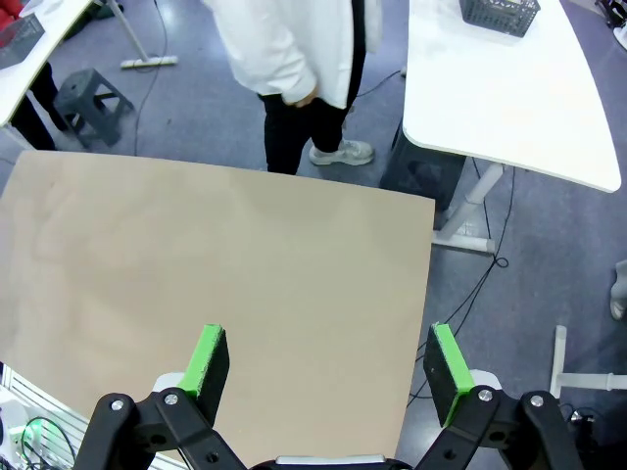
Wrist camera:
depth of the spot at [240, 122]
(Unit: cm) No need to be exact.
184cm.
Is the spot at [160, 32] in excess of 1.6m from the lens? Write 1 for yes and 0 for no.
1
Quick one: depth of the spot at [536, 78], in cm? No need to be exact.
77cm.
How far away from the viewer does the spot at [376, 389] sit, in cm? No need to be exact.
57cm.
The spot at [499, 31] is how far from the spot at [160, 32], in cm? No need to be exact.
241cm.
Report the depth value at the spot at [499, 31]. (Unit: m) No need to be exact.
0.83m.
